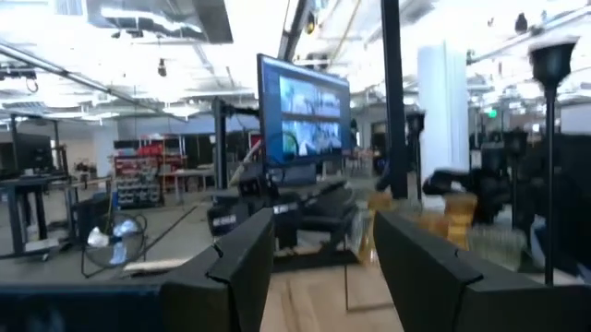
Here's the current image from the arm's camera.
[INFO] the surface at [241, 216] observed depth: 0.60m
[INFO] camera depth of the surface at [150, 147]: 4.17m
[INFO] the surface at [185, 44] depth (from camera): 3.49m
[INFO] nearer the camera, the surface at [141, 26] or the surface at [277, 68]: The surface at [277, 68]
[INFO] sensor-to-surface at [241, 71] distance: 4.21m
